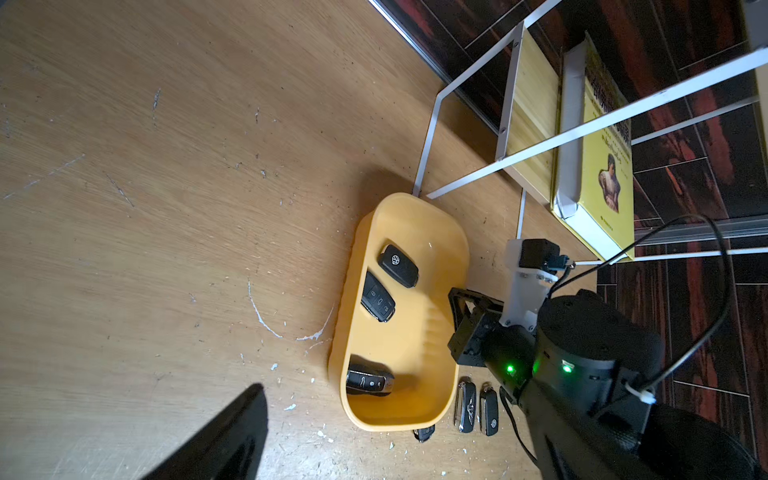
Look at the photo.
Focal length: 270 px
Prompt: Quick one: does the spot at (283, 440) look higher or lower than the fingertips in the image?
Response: The spot at (283, 440) is lower in the image.

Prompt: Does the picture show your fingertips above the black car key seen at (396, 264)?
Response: No.

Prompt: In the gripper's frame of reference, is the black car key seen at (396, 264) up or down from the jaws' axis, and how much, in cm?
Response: It's 10.7cm down.

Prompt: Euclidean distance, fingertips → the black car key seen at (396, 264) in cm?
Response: Distance is 28.2cm.

